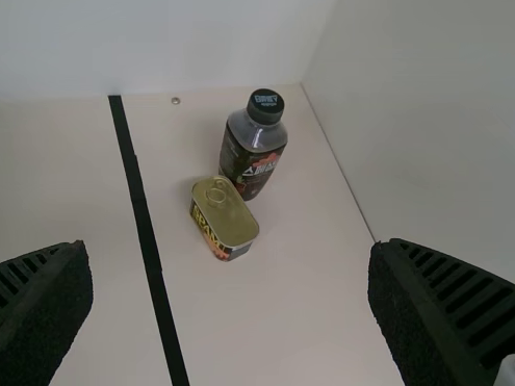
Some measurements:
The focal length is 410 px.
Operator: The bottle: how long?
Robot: 12.3 cm
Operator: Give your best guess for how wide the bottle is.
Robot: 7.1 cm
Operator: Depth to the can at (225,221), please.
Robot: 49.9 cm
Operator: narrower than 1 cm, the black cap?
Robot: no
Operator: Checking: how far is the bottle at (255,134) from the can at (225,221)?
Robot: 11.0 cm
